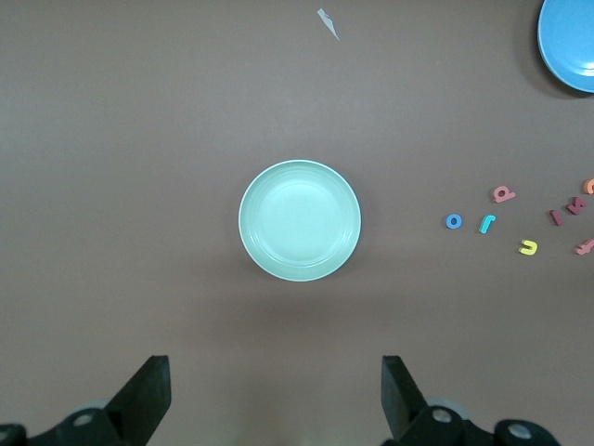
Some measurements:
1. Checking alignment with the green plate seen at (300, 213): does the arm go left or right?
Right!
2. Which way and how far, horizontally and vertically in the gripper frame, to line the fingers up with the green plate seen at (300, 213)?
Go 10 millimeters to the right and 47 millimeters up.
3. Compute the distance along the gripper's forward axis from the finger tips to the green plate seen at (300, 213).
440 millimeters or so.
